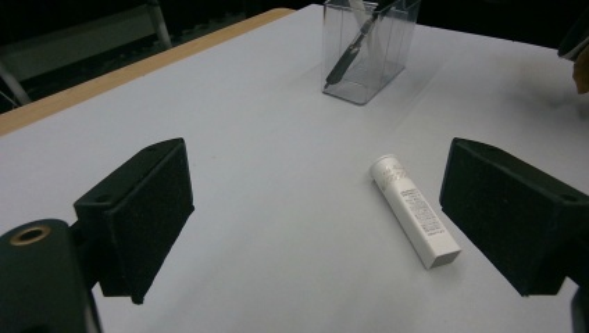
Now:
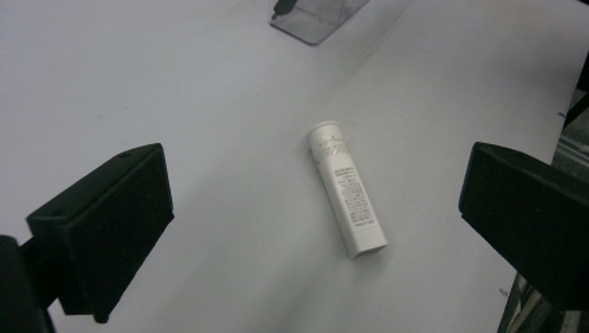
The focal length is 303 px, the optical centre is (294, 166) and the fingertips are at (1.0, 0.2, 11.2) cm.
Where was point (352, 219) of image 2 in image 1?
[424, 230]
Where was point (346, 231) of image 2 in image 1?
[419, 242]
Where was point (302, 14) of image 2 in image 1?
[348, 83]
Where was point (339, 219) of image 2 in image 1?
[410, 235]
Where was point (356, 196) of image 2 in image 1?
[424, 211]
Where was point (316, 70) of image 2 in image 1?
[366, 123]
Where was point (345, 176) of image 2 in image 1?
[410, 196]
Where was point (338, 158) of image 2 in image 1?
[402, 182]
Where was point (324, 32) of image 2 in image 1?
[369, 94]
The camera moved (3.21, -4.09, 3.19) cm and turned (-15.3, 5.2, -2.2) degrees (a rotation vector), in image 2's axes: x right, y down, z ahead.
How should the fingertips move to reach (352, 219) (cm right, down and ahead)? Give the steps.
In image 1: (424, 230)
Lens distortion: small
With the camera's turn undone = (424, 230) rotated by (15.3, -5.2, 2.2) degrees = (389, 152)
Disparity in y = 152 - 219 = -67 px
Pixels from centre = 152 - 166 = -14 px
Depth = (focal length · move down - pixels from centre · move ahead) / disparity = (303 · (-4.09) - (-14) · 3.19) / (-67) = (-1239.27 - (-44.66)) / (-67) = -1194.61 / (-67) = 17.8 cm
Right of the camera = (x - centre x) · depth / focal length = (352 - 294) · 17.8 / 303 = 3.4 cm
Down from the camera = (y - centre y) · depth / focal length = (219 - 166) · 17.8 / 303 = 3.1 cm
Offset = (right, down, depth) - fingertips = (3.4, 3.1, 17.8) - (1.0, 0.2, 11.2) = (2.4, 2.9, 6.6) cm
Would the fingertips close on that exact spot? no
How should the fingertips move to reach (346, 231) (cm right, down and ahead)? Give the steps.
In image 1: (419, 242)
Lens distortion: small
With the camera's turn undone = (419, 242) rotated by (15.3, -5.2, 2.2) degrees = (383, 162)
Disparity in y = 162 - 231 = -69 px
Pixels from centre = 162 - 166 = -4 px
Depth = (focal length · move down - pixels from centre · move ahead) / disparity = (303 · (-4.09) - (-4) · 3.19) / (-69) = (-1239.27 - (-12.76)) / (-69) = -1226.51 / (-69) = 17.8 cm
Right of the camera = (x - centre x) · depth / focal length = (346 - 294) · 17.8 / 303 = 3.1 cm
Down from the camera = (y - centre y) · depth / focal length = (231 - 166) · 17.8 / 303 = 3.8 cm
Offset = (right, down, depth) - fingertips = (3.1, 3.8, 17.8) - (1.0, 0.2, 11.2) = (2.1, 3.6, 6.6) cm
Would the fingertips close on that exact spot? no
